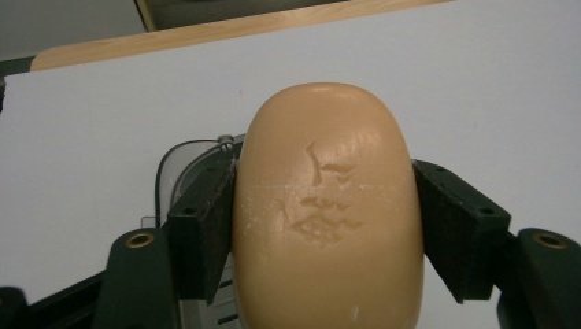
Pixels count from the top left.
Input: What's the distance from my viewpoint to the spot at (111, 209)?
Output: 206 millimeters.
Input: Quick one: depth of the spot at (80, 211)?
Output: 204 millimeters.
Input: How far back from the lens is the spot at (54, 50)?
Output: 334 millimeters.
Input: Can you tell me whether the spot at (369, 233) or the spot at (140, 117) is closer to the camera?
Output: The spot at (369, 233).
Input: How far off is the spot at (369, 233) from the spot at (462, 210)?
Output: 23 millimeters.
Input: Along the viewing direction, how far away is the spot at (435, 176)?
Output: 85 millimeters.
